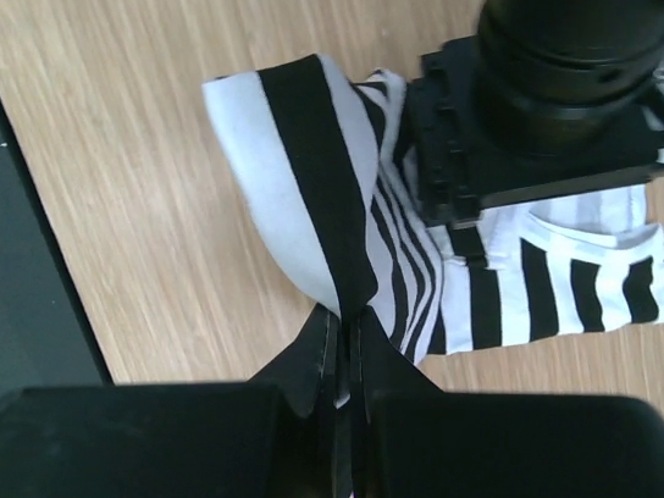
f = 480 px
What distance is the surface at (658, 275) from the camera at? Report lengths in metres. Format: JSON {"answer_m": 0.305}
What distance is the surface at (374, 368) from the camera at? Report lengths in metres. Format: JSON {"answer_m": 0.089}
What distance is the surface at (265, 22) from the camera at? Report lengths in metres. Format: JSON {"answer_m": 0.260}
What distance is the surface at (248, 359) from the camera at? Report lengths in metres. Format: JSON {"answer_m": 0.294}
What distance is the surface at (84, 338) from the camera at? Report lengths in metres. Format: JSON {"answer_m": 0.277}
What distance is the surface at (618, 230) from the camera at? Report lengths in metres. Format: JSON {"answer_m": 0.301}
